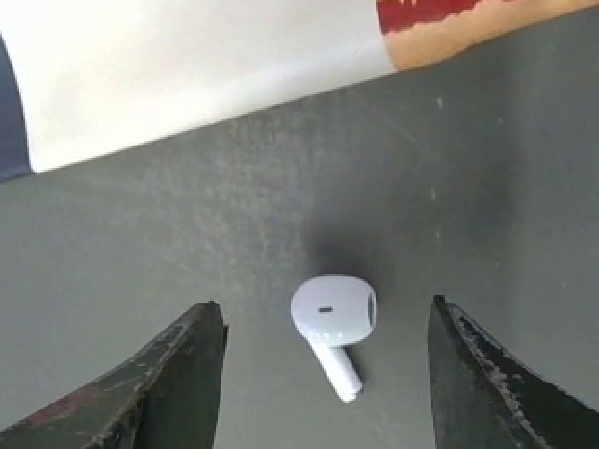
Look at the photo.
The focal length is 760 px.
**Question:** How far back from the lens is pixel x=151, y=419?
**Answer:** 3.6 in

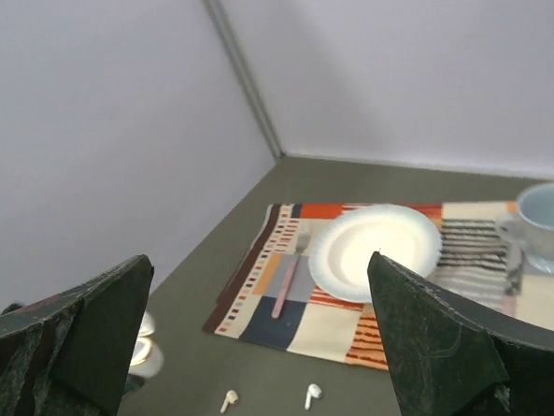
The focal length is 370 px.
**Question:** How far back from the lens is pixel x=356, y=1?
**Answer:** 25.4 in

